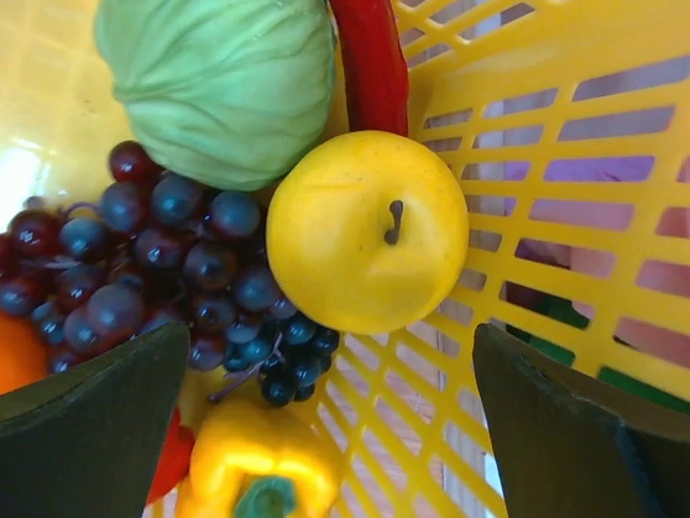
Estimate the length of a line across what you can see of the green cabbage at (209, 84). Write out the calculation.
Actual span: about 7.3 cm
Edges: (114, 84), (333, 84)
Span in the image = 333 - 114 = 219 px
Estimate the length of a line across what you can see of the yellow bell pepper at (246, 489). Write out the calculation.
Actual span: about 6.5 cm
Edges: (189, 472), (326, 513)
Span in the image = sqrt((326 - 189)^2 + (513 - 472)^2) = 143 px
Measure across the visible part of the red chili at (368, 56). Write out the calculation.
Actual span: about 2.2 cm
Edges: (343, 61), (400, 50)
Span in the image = sqrt((400 - 343)^2 + (61 - 50)^2) = 58 px
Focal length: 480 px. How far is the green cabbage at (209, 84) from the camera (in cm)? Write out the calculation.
Depth = focal length * actual span / span in the image = 480 * 7.3 / 219 = 16.0 cm
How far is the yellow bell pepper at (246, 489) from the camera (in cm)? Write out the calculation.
Depth = focal length * actual span / span in the image = 480 * 6.5 / 143 = 21.8 cm
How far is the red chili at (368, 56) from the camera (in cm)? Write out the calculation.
Depth = focal length * actual span / span in the image = 480 * 2.2 / 58 = 18.2 cm
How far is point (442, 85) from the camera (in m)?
0.243
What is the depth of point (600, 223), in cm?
15.5
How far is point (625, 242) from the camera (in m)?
0.140
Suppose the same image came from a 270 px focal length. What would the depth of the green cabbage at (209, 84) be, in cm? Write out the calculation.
Depth = focal length * actual span / span in the image = 270 * 7.3 / 219 = 9.0 cm
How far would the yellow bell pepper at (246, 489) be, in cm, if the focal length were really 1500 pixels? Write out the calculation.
Depth = focal length * actual span / span in the image = 1500 * 6.5 / 143 = 68.2 cm
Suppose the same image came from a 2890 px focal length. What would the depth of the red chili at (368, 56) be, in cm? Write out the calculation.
Depth = focal length * actual span / span in the image = 2890 * 2.2 / 58 = 109.6 cm
